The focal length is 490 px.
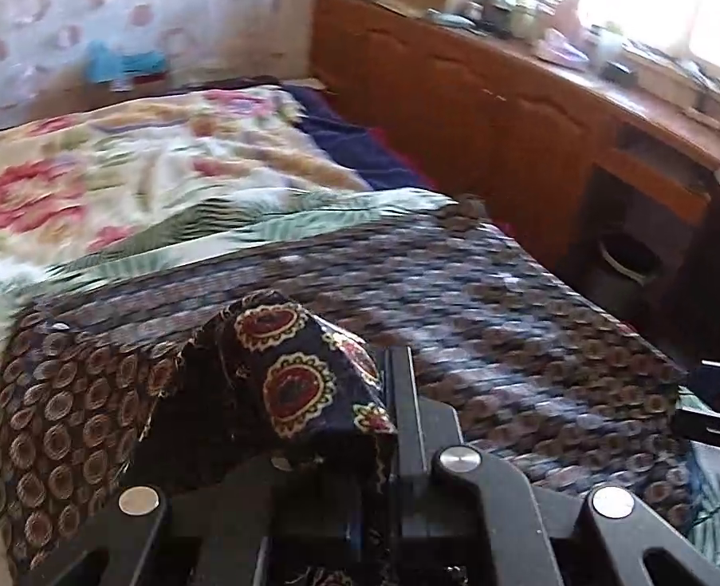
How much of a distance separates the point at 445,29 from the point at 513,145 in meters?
0.451

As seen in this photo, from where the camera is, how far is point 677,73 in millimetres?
1148

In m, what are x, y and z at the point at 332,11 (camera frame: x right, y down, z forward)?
(-0.123, -1.147, 1.796)

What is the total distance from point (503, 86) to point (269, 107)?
680 mm

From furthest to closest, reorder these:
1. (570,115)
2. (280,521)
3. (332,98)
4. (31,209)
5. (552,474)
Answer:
(332,98)
(570,115)
(31,209)
(552,474)
(280,521)

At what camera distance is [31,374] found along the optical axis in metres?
0.248

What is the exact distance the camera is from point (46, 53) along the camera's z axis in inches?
53.56

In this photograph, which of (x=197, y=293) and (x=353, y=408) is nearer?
(x=353, y=408)

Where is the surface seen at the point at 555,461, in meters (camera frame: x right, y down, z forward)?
(0.109, 0.097, 0.253)

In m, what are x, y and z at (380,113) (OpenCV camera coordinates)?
(0.076, -0.673, 1.781)

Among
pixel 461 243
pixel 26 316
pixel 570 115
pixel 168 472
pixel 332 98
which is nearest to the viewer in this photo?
pixel 168 472

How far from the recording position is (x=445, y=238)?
39.7cm

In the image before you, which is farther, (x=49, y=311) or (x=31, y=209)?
(x=31, y=209)

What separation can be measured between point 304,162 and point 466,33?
0.818 meters

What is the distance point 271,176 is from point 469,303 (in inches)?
27.29

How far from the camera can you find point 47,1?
48.87 inches

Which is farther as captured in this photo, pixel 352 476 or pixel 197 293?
pixel 197 293

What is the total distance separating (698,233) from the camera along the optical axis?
67.9 centimetres

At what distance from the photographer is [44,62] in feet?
4.501

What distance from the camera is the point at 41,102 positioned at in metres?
1.452

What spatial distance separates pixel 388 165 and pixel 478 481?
1034mm

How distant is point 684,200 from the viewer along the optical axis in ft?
3.235

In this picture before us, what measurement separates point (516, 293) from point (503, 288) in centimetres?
1.1
